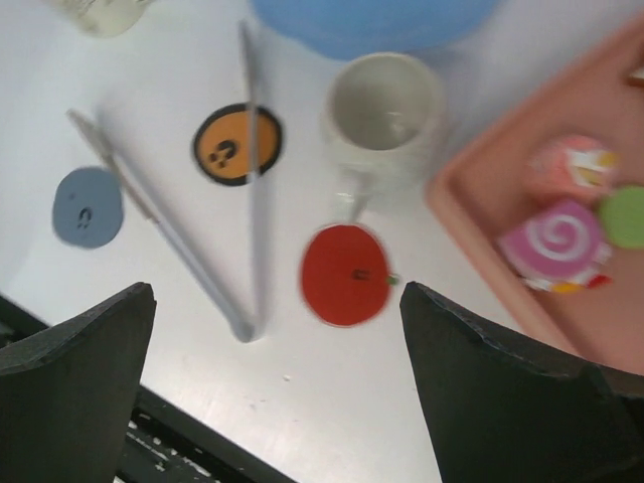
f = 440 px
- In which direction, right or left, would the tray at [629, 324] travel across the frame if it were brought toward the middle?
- Left
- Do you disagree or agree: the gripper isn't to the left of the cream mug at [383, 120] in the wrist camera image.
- Disagree
